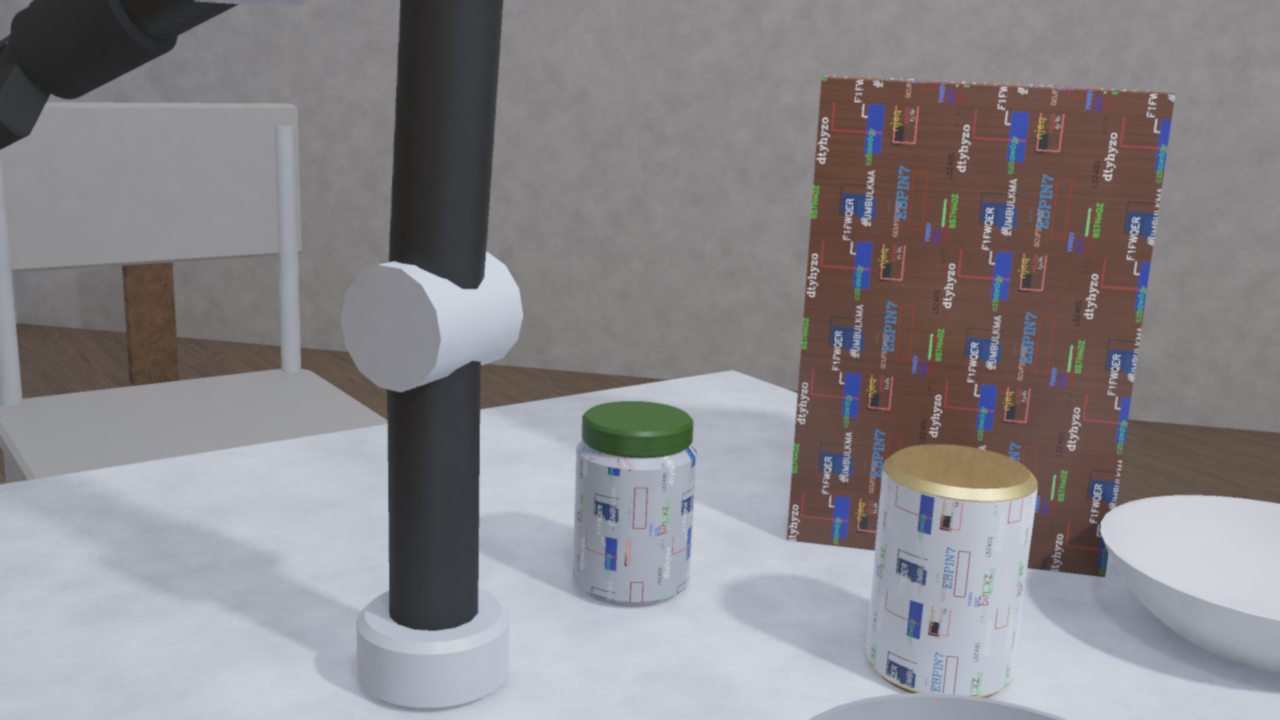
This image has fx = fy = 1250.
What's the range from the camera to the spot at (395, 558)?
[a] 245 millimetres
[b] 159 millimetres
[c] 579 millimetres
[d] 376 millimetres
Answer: [c] 579 millimetres
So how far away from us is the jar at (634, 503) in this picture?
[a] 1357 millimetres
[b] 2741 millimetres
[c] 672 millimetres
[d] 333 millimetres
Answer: [c] 672 millimetres
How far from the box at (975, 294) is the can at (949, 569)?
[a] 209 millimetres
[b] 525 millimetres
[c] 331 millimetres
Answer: [a] 209 millimetres
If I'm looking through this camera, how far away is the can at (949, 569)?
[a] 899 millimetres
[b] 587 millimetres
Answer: [b] 587 millimetres
